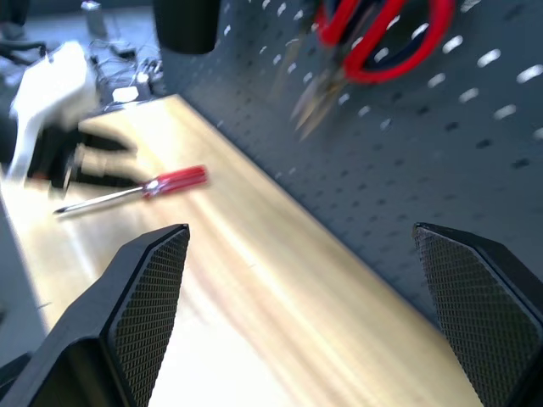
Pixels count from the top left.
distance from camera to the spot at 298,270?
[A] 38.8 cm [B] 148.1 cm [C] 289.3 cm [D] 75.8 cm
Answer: [A]
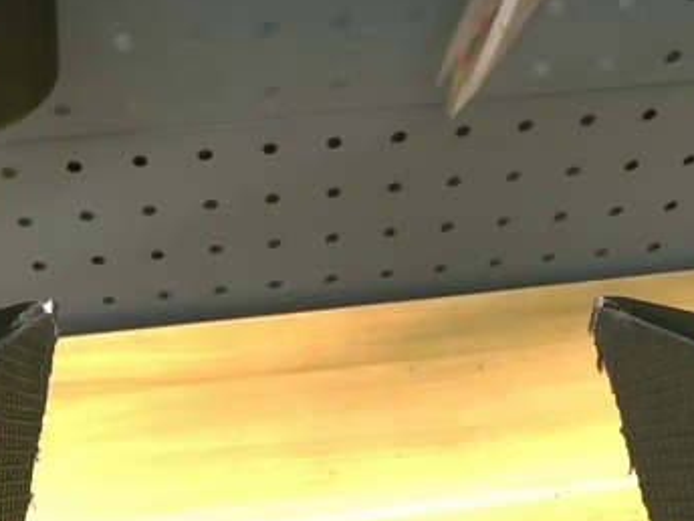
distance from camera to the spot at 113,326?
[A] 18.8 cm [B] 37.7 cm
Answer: [B]
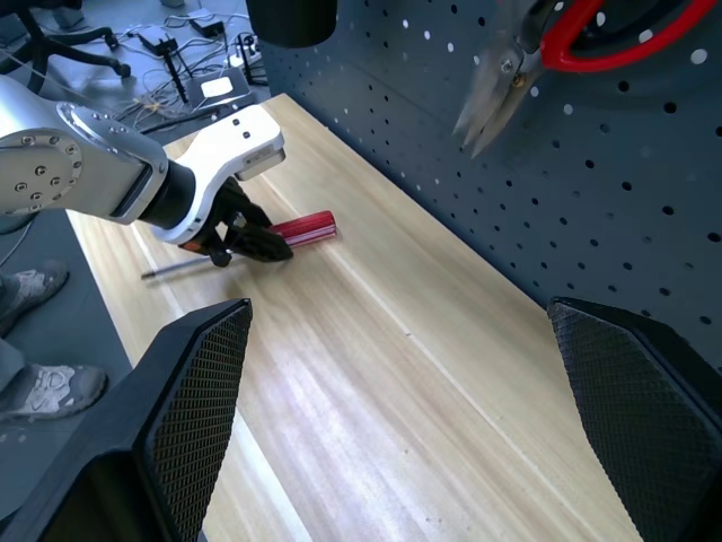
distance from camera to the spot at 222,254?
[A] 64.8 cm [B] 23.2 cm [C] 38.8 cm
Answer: [C]
